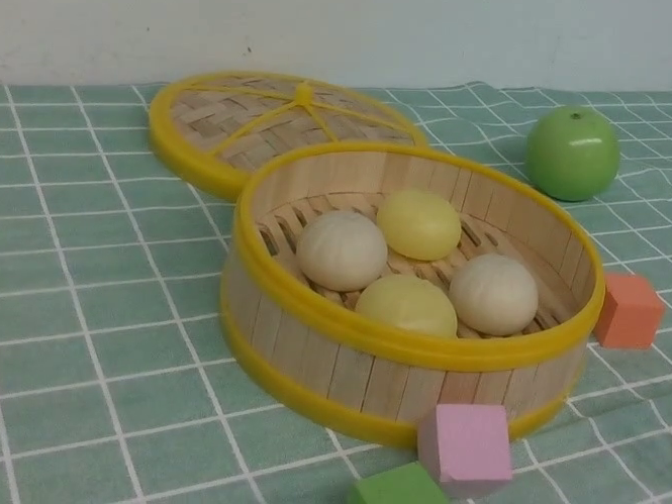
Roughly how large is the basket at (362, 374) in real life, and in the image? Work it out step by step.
True size ≈ 19.9 cm
Edge pixels: (231, 246), (585, 349)
Size in the image = √((585 − 231)² + (349 − 246)²) = 369 px
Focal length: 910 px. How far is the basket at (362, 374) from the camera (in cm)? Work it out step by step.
Depth = focal length × true size ÷ size in the image = 910 × 19.9 ÷ 369 = 49.1 cm
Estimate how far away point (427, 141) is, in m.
0.817
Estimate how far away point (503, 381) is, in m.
0.460
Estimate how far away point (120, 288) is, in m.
0.518
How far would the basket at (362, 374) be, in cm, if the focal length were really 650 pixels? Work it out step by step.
Depth = focal length × true size ÷ size in the image = 650 × 19.9 ÷ 369 = 35.1 cm
